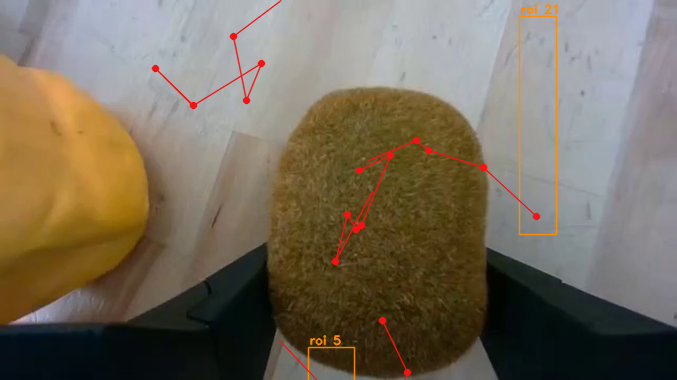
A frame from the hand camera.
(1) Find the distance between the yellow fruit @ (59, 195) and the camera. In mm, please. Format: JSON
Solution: {"result_mm": 84}
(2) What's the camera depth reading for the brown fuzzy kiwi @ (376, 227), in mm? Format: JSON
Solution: {"result_mm": 77}
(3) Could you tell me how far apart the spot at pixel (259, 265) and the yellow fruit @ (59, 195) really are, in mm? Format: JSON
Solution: {"result_mm": 53}
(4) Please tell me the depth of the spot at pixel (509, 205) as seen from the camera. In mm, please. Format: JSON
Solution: {"result_mm": 117}
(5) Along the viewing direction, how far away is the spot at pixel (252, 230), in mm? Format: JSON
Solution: {"result_mm": 126}
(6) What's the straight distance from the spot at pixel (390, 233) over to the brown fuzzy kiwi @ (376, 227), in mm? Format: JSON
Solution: {"result_mm": 4}
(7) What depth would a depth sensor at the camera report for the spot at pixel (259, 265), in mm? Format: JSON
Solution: {"result_mm": 83}
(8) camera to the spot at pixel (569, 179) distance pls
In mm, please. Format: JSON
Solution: {"result_mm": 116}
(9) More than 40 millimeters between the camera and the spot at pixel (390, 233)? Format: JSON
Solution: {"result": true}
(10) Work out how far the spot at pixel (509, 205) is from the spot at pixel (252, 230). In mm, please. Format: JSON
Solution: {"result_mm": 91}
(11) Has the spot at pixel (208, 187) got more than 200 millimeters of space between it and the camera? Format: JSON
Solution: {"result": false}
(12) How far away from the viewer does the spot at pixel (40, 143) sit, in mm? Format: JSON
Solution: {"result_mm": 83}
